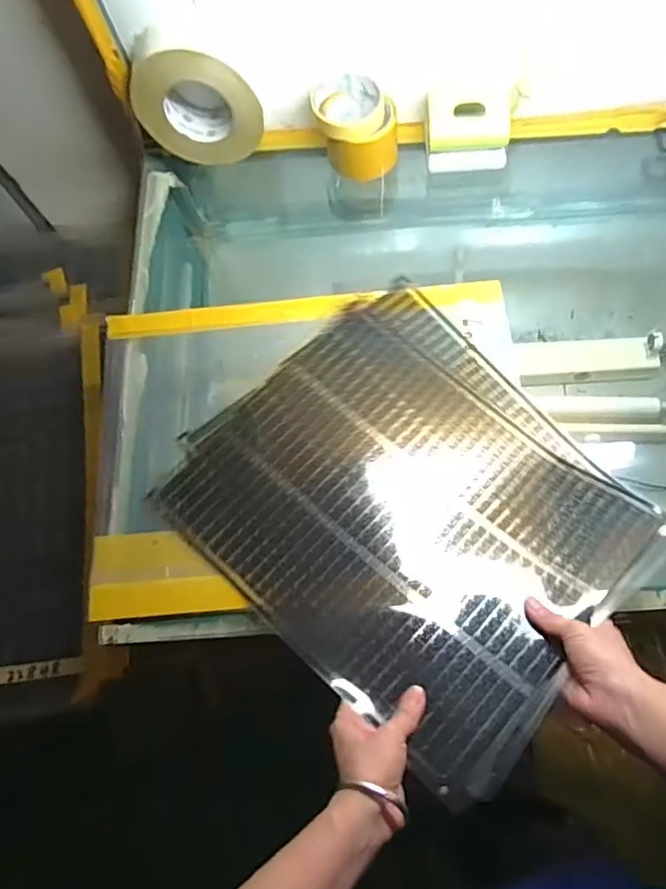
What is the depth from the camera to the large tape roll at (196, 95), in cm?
66.6
